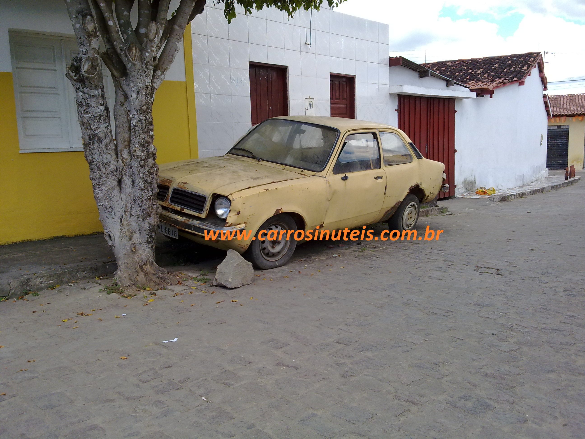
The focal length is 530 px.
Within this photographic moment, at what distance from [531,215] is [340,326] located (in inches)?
328

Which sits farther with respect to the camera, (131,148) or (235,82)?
(235,82)

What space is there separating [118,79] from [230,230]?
1900 millimetres

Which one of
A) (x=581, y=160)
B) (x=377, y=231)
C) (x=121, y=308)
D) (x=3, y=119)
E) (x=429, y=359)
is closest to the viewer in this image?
(x=429, y=359)

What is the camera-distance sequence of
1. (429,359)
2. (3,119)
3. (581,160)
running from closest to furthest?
(429,359) → (3,119) → (581,160)

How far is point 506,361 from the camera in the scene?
148 inches

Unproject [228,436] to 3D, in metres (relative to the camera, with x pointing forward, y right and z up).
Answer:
(2.82, -0.34, -1.16)

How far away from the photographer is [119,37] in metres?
5.24

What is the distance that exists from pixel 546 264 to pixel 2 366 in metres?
5.99

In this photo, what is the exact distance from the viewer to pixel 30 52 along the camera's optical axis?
278 inches

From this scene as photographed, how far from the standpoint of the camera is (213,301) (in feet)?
16.7

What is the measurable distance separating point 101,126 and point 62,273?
1603 millimetres

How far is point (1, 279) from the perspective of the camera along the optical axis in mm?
5133

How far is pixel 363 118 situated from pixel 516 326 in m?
8.03

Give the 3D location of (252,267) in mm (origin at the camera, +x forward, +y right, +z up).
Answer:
(5664, -434, -519)

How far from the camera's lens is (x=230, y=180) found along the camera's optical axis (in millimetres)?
5801

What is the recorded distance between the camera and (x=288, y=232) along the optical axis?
624cm

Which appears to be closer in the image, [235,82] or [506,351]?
[506,351]

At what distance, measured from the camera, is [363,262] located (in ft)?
22.0

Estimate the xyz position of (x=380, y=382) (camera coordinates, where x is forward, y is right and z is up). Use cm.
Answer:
(343, 58, -106)

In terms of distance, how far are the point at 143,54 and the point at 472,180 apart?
481 inches

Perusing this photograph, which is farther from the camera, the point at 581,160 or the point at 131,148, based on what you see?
the point at 581,160

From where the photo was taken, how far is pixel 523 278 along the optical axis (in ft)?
19.5
